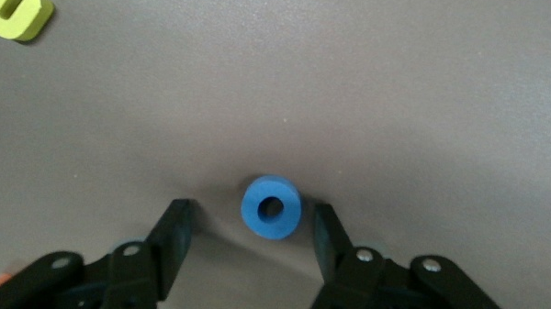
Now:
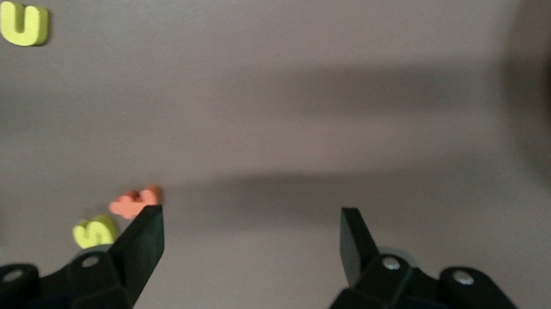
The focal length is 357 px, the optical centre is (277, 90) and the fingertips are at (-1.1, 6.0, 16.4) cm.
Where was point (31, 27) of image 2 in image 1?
[21, 20]
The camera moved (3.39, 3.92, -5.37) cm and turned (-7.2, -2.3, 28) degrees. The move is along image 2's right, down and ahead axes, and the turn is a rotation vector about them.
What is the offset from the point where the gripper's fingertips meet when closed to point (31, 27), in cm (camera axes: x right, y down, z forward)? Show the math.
In image 1: (21, 20)
Lens distortion: small
Without the rotation = (21, 20) rotated by (7.2, 2.3, -28) degrees = (26, 101)
Parallax in y = 101 - 27 = 74 px
Pixels from centre = 101 - 90 = 11 px
Depth = (focal length × move down - pixels from centre × move ahead) / parallax = (357 × 3.92 - 11 × (-5.37)) / 74 = (1399.44 - (-59.07)) / 74 = 1458.51 / 74 = 19.7 cm
Right of the camera ≈ -13.8 cm
Down from the camera ≈ -3.5 cm
From the fingertips = (right, down, depth) - fingertips = (-13.8, -3.5, 19.7) - (-1.1, 6.0, 16.4) = (-12.7, -9.5, 3.3) cm
Between the fingers? no
